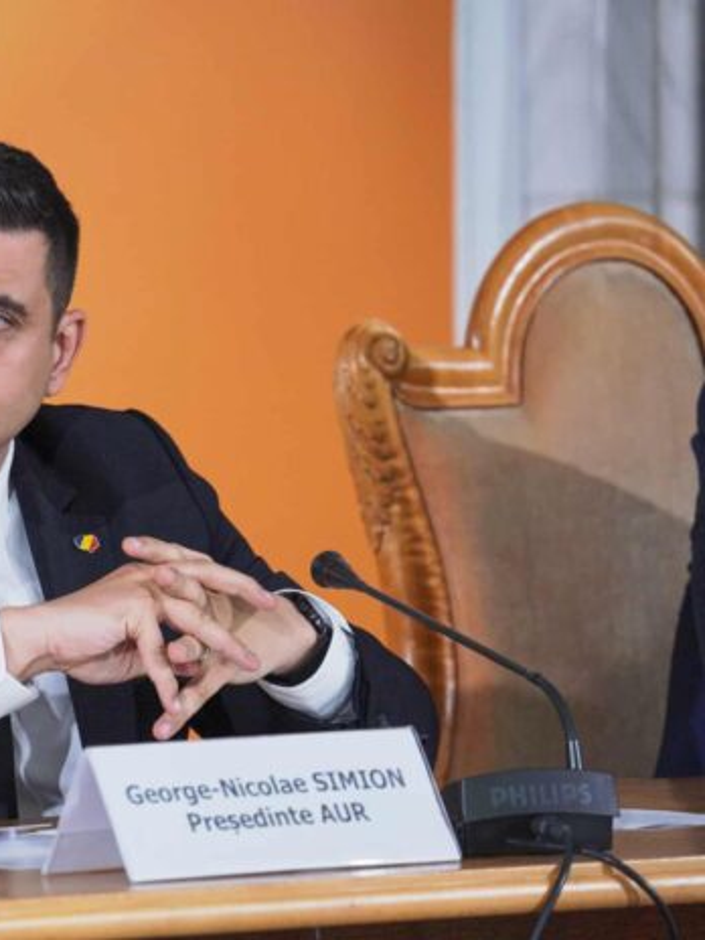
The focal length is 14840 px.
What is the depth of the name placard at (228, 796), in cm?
1041.8
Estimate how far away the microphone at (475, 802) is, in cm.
1063.8
